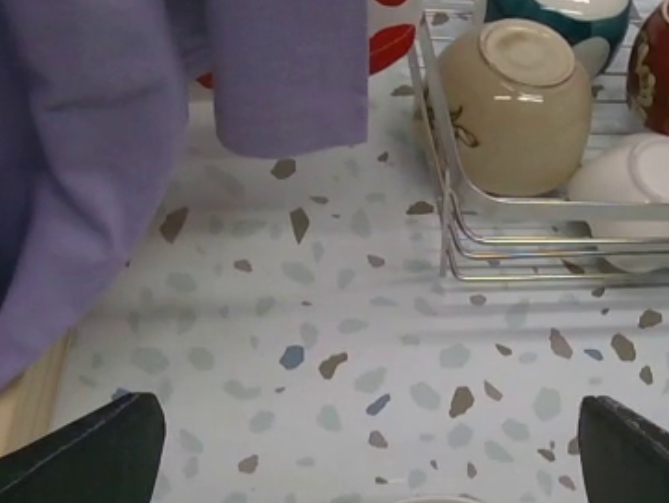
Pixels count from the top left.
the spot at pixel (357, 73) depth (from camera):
0.295 meters
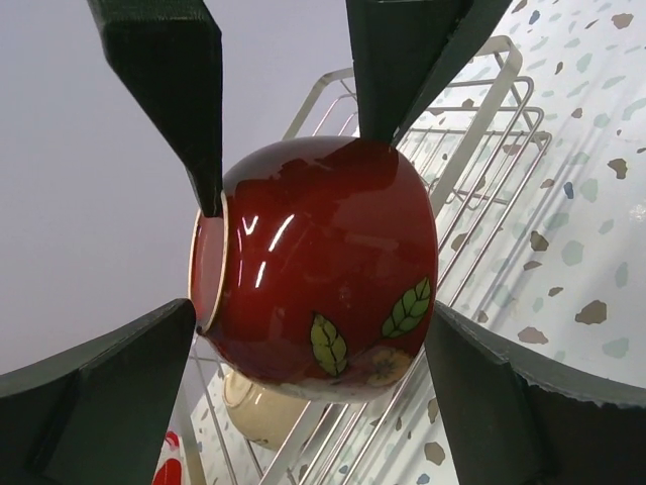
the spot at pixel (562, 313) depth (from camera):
0.265 meters
